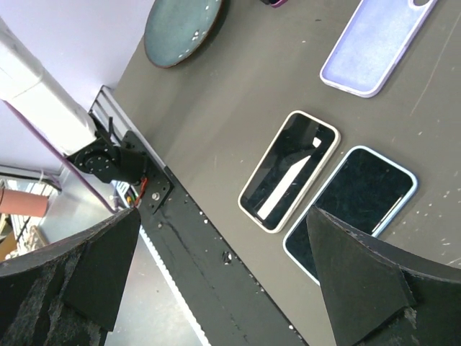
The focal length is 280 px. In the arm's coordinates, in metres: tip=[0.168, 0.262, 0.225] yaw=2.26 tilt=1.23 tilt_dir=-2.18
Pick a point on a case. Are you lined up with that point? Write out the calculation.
Case: pixel (377, 36)
Spot straight below the gripper: (339, 234)
Gap right in the picture ≈ 0.068 m
Gap up in the picture ≈ 0.223 m
Picture right, in the arm's axes = (cos(yaw), sin(yaw)) = (cos(2.26), sin(2.26)) = (-0.636, 0.772)
Picture up, in the arm's axes = (-sin(yaw), cos(yaw)) = (-0.772, -0.636)
Move = gap right × picture right + gap up × picture up = 0.068 × (-0.636, 0.772) + 0.223 × (-0.772, -0.636) = (-0.215, -0.089) m
Goal = tip + move = (0.168, 0.262) + (-0.215, -0.089) = (-0.047, 0.173) m
Distance to move = √((-0.215)² + (-0.089)²) = 0.233 m
Lined up (within 0.02 m)? 0.233 ≥ 0.02, so no
